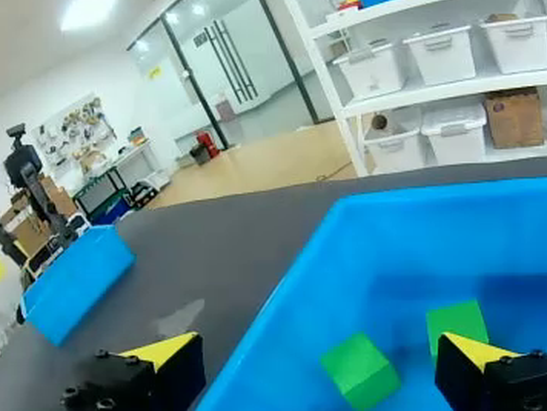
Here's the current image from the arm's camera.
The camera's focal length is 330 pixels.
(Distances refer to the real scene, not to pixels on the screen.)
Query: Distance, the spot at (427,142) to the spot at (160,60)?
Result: approximately 154.6 inches
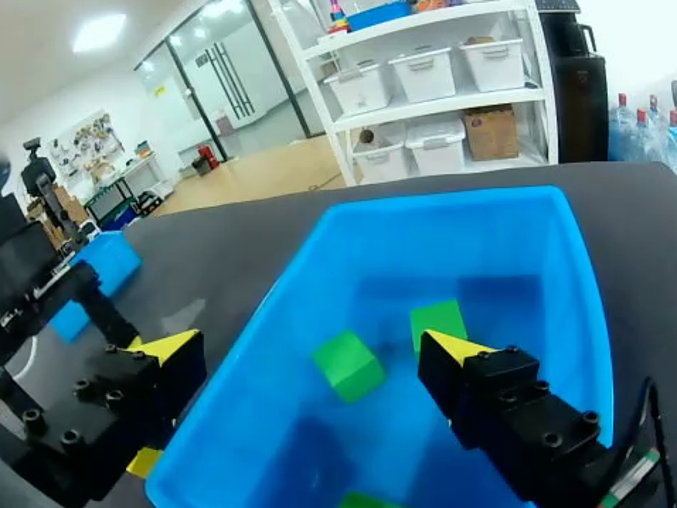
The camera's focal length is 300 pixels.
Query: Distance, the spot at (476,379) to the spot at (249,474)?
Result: approximately 5.7 inches
